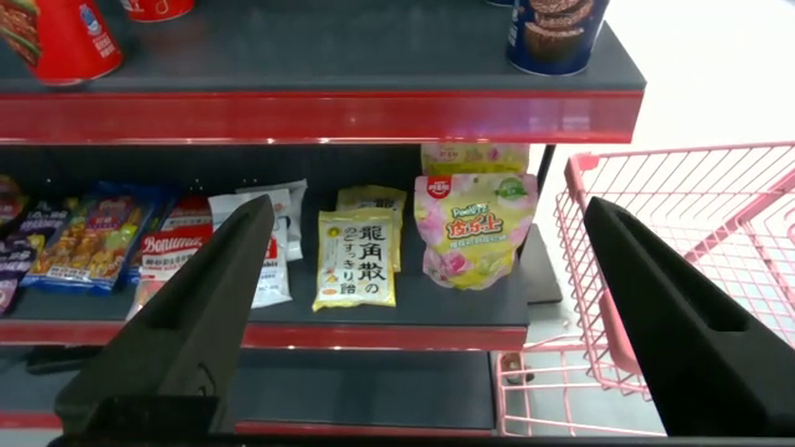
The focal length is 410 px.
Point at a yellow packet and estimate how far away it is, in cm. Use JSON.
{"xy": [354, 260], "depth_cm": 69.5}
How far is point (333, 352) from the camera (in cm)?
105.8
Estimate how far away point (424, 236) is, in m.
0.610
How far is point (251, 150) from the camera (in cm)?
77.7
